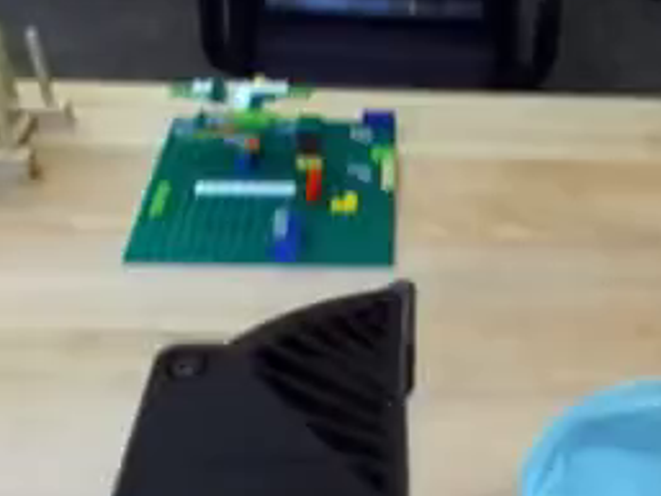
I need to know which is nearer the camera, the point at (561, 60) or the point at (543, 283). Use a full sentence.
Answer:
In this photo, of the point at (561, 60) and the point at (543, 283), the one closer to the camera is the point at (543, 283).
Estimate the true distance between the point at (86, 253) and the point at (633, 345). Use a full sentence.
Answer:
Taking depth into account, the point at (86, 253) and the point at (633, 345) are 12.8 inches apart.
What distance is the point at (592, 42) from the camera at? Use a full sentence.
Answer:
From the lens, the point at (592, 42) is about 106.7 inches away.
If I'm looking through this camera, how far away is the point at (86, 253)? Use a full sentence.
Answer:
Looking through the camera, the point at (86, 253) is about 22.9 inches away.
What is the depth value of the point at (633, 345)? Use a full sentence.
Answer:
By my estimate, the point at (633, 345) is 19.8 inches from the camera.
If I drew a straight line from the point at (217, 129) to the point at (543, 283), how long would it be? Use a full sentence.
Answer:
The distance from the point at (217, 129) to the point at (543, 283) is 9.1 inches.
